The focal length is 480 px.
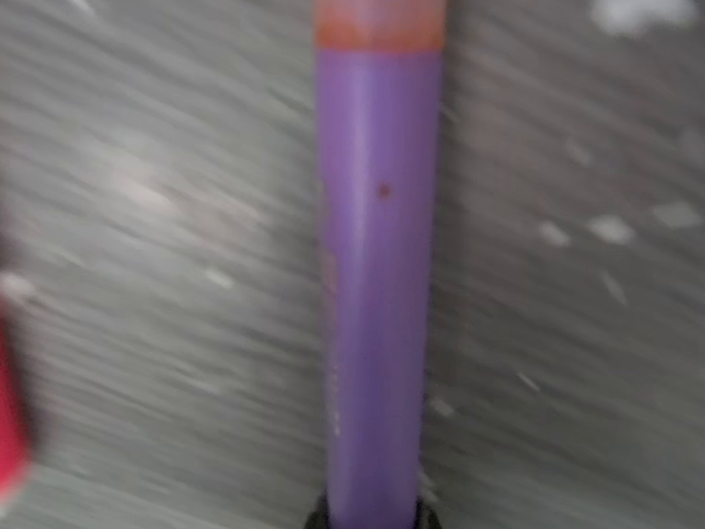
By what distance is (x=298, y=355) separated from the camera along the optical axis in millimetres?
84

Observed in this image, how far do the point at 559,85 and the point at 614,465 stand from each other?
0.212ft

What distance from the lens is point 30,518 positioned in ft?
0.35

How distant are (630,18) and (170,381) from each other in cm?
8.9

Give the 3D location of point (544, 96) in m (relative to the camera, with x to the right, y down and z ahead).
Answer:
(0.026, -0.021, 0.064)

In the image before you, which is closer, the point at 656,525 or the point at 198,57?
the point at 198,57

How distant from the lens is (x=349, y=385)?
70mm

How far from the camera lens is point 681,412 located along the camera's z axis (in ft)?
0.27

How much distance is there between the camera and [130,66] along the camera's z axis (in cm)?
6.8

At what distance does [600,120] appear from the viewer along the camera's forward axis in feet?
0.21

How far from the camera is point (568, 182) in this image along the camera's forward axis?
0.07m

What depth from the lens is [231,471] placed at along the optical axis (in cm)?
9.6

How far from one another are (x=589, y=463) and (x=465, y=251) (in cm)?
4.6

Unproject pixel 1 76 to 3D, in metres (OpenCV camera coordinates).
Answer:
(-0.050, -0.025, 0.070)

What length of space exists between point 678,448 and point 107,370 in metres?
0.10

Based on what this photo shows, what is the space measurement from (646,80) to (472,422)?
57 mm

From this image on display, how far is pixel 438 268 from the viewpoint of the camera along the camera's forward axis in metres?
0.07

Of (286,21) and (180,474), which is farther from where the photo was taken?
(180,474)

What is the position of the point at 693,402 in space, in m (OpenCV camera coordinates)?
(0.058, 0.022, 0.080)
